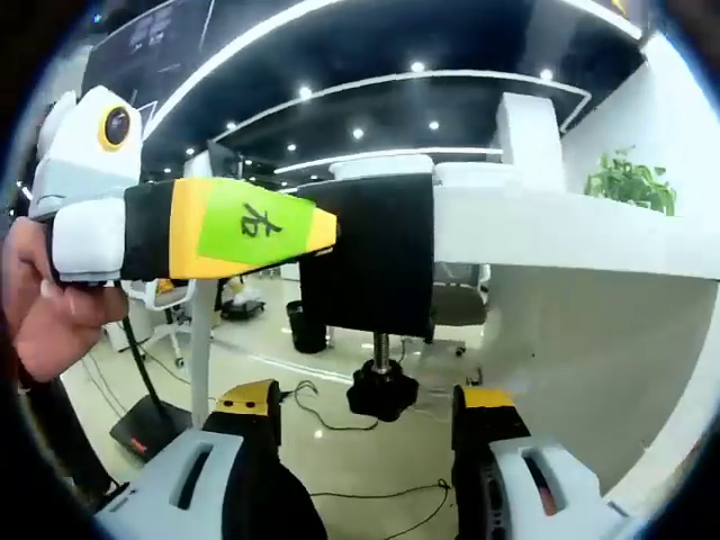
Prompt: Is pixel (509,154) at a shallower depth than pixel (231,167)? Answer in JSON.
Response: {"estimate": false}

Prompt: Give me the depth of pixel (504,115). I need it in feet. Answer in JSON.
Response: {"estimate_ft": 7.5}

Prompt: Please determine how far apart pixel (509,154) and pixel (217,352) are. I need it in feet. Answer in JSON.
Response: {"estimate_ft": 12.1}

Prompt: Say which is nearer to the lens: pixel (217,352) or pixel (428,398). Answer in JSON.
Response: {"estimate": "pixel (428,398)"}

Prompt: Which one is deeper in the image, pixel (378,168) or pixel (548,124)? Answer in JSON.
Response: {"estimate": "pixel (548,124)"}

